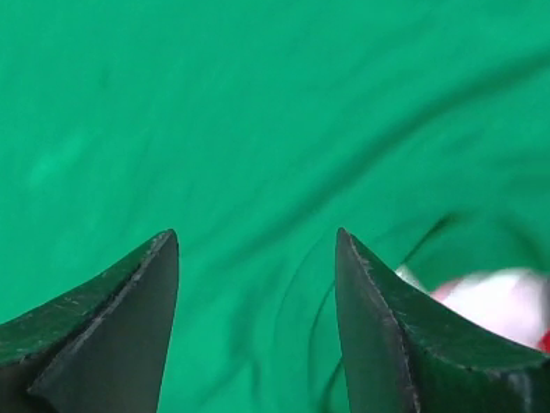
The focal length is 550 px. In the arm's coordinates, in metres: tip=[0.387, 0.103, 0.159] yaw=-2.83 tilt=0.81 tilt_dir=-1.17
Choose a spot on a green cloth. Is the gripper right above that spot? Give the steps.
Green cloth: pixel (87, 48)
Spot straight below the gripper: (293, 193)
Error right in the image ≈ -0.111 m
Error up in the image ≈ 0.078 m
Image right, in the arm's axes = (cos(yaw), sin(yaw)) = (cos(-2.83), sin(-2.83)) = (-0.952, -0.307)
Image up, in the arm's axes = (-sin(yaw), cos(yaw)) = (0.307, -0.952)
Move = error right × image right + error up × image up = -0.111 × (-0.952, -0.307) + 0.078 × (0.307, -0.952) = (0.130, -0.040) m
Target = tip + move = (0.387, 0.103) + (0.130, -0.040) = (0.517, 0.063) m
Distance to move = √(0.130² + (-0.040)²) = 0.136 m
Lined up (within 0.02 m)? 0.136 ≥ 0.02, so no
